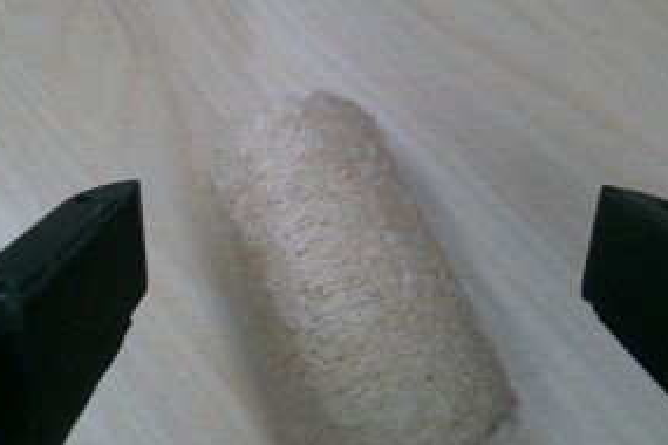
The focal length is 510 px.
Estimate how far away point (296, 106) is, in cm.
11.8
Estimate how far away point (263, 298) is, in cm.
10.9
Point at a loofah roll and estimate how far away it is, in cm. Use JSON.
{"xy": [380, 364], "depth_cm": 9.5}
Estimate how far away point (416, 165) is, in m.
0.164
